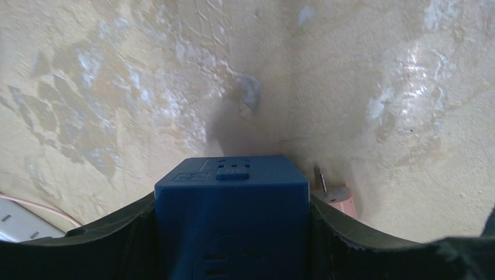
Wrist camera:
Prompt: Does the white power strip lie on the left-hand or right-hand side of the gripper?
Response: left

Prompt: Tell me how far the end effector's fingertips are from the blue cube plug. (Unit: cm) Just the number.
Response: 5.8

